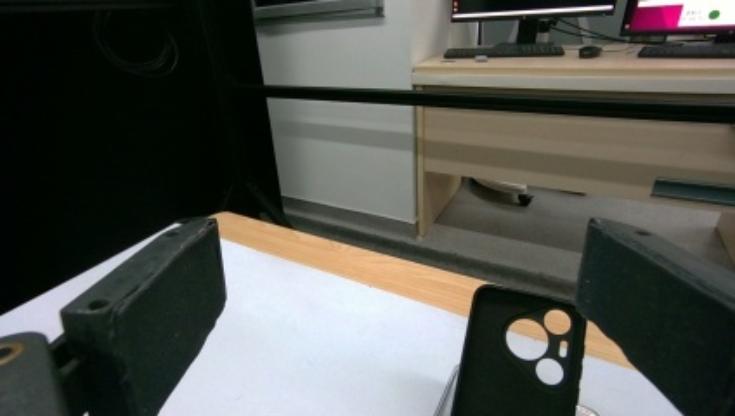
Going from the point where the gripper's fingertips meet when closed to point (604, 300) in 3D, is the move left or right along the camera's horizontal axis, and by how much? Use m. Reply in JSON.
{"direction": "right", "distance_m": 0.046}

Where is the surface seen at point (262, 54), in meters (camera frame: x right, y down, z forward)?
(-0.463, -0.684, 1.679)

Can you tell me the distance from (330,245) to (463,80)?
924mm

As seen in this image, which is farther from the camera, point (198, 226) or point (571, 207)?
point (571, 207)

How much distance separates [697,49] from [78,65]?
6.274ft

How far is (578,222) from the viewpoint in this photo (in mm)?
1737

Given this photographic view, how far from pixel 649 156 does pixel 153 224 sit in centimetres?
175.5

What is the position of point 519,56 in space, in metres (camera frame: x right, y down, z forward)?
(0.570, -0.564, 1.397)

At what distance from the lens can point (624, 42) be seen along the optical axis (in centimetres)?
143.6

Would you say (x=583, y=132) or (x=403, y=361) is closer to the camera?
(x=403, y=361)

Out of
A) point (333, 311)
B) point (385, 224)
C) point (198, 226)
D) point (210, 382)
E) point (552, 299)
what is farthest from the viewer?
point (385, 224)

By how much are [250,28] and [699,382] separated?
5.088 ft

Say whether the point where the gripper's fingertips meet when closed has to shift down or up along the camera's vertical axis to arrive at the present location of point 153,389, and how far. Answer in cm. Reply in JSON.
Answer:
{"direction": "down", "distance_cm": 2.6}

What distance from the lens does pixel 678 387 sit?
0.068m

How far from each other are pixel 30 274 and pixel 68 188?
0.937 feet

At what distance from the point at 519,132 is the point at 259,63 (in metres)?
0.996

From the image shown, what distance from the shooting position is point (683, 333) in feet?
0.217

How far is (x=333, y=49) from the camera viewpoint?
1489 mm

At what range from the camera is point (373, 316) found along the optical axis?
442 millimetres

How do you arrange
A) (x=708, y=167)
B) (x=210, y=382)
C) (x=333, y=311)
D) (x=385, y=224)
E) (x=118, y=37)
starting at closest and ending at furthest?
(x=210, y=382) → (x=333, y=311) → (x=708, y=167) → (x=118, y=37) → (x=385, y=224)

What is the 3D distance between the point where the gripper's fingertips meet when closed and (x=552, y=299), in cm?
21.2

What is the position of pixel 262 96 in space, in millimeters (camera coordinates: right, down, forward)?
(-386, -415, 1400)

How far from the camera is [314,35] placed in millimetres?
1509

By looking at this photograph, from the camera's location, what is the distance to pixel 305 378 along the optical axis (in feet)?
1.220

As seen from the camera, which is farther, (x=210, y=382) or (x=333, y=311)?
(x=333, y=311)

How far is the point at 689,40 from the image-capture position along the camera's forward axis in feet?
4.356

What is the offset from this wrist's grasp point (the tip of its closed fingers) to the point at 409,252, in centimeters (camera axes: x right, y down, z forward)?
(18.1, 18.8, 153.0)
